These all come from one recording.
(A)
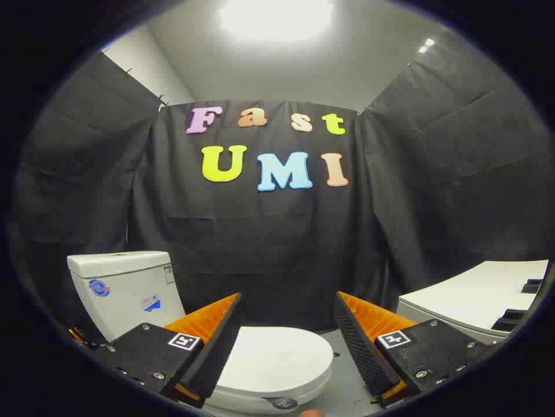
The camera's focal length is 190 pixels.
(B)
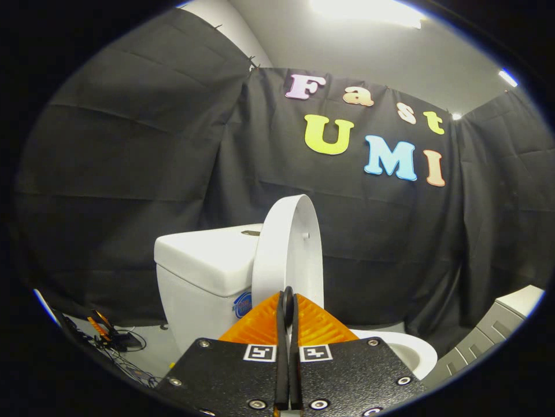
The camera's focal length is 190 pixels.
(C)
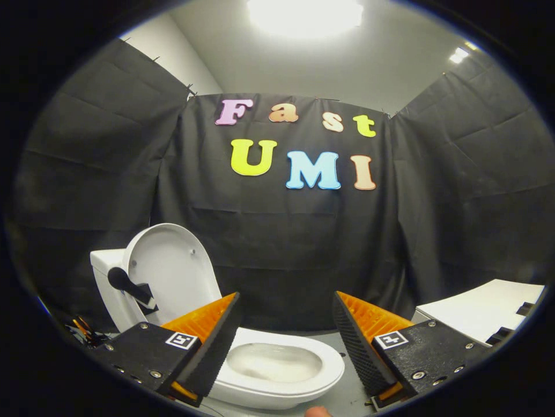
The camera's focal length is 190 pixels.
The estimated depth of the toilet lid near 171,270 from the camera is 425 mm.
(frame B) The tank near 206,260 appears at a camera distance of 156 mm.
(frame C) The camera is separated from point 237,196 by 1234 mm.
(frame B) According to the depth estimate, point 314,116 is 1183 mm from the camera.
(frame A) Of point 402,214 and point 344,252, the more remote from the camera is point 344,252.
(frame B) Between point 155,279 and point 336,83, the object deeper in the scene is point 336,83.
